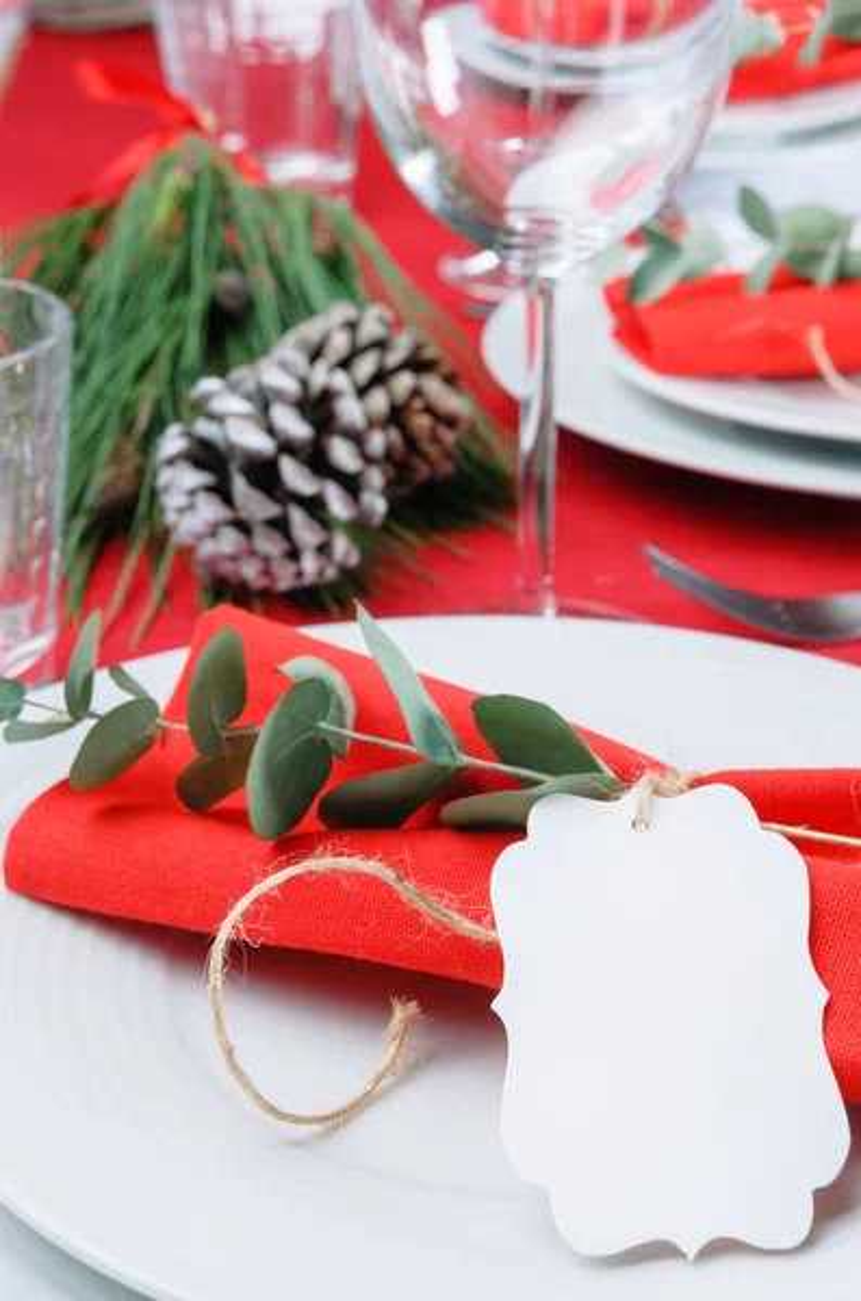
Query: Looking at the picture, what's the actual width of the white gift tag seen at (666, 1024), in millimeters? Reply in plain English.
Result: I'd estimate 62 millimeters.
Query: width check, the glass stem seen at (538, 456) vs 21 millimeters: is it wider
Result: no
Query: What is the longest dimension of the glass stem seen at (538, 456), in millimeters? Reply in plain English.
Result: I'd say 96 millimeters.
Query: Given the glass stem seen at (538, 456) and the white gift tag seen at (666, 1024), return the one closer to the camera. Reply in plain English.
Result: That's the white gift tag.
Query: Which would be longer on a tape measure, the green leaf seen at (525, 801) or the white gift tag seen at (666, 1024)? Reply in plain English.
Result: Larger one: the white gift tag.
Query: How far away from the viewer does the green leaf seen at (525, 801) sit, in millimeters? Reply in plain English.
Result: Close to 587 millimeters.
